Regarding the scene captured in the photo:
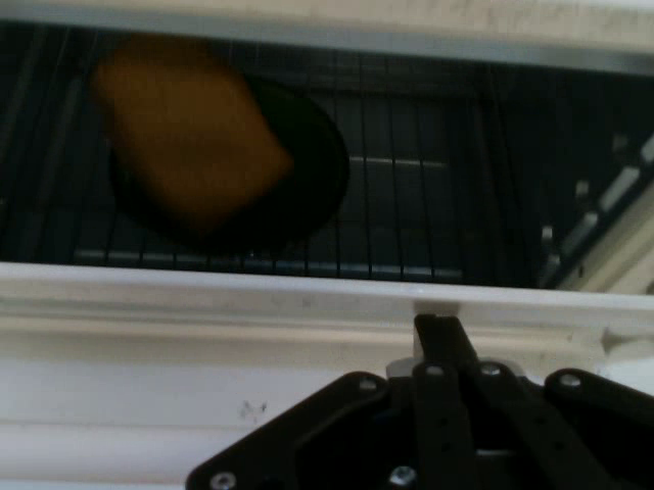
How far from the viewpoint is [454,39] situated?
0.722ft

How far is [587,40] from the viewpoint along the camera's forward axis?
0.22 m

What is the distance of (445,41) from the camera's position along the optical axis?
22.1cm

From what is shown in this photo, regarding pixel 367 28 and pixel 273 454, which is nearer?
pixel 273 454

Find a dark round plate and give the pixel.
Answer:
(306, 174)

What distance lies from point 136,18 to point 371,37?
0.08 m

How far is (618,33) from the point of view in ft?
0.72

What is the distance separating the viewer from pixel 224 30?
217mm

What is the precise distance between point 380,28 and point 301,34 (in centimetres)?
2.8

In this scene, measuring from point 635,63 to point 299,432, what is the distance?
194 mm

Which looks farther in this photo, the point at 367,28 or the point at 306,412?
the point at 367,28

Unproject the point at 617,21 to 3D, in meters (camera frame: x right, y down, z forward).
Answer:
(0.100, -0.077, 0.215)

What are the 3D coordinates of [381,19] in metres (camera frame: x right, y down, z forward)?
(0.019, -0.077, 0.214)

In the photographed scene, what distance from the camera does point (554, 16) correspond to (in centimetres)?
21.3

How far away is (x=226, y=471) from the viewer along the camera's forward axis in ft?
0.34

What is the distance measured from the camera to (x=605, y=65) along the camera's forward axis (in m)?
0.23

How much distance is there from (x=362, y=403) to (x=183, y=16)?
0.499 ft
